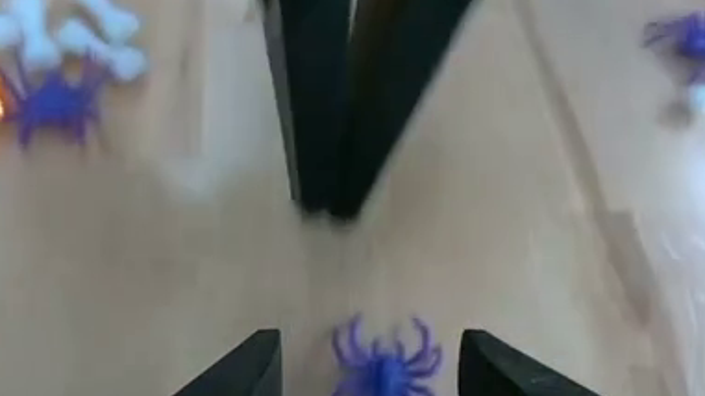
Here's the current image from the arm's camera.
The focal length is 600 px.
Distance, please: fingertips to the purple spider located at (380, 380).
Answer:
0.7 inches
